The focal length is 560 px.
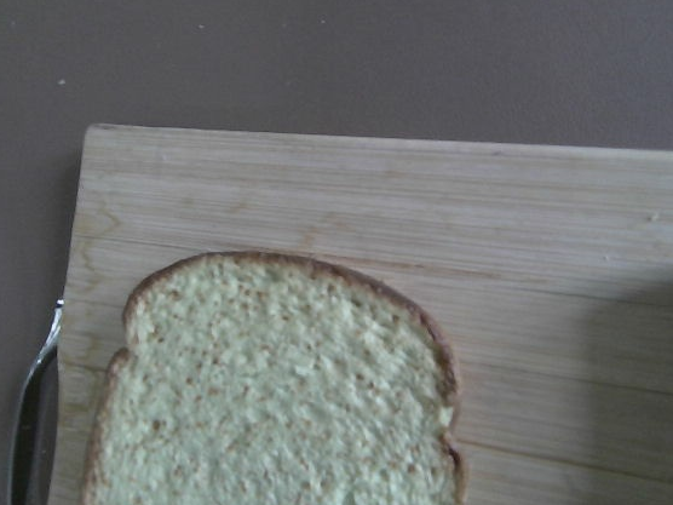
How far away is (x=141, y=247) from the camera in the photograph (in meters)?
0.192

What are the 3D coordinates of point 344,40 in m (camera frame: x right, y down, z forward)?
(0.003, -0.075, 0.199)

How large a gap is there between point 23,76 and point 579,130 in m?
0.219

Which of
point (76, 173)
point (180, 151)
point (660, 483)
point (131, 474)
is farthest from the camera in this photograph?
point (76, 173)

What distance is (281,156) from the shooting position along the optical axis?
182 mm

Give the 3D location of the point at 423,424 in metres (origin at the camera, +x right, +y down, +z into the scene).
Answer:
(0.023, 0.046, 0.148)

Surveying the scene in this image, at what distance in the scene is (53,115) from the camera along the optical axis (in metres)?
0.231

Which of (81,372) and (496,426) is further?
(81,372)

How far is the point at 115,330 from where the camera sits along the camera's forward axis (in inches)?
7.57

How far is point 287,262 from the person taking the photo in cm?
15.9

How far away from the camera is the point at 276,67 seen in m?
0.205

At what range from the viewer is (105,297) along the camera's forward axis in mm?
194

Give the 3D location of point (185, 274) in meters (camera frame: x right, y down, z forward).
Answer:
(-0.045, 0.006, 0.166)

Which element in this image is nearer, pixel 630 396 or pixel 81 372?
pixel 630 396

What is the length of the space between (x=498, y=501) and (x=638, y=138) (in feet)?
0.376

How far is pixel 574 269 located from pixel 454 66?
78mm

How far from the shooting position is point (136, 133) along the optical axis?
0.648 feet

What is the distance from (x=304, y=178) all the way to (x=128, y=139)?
67 millimetres

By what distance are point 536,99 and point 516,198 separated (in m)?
0.039

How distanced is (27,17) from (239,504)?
217mm

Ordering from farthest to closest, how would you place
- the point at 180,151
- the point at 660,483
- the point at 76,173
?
the point at 76,173
the point at 180,151
the point at 660,483

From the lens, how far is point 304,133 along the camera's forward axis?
0.199 m

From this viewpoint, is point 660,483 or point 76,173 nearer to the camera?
point 660,483
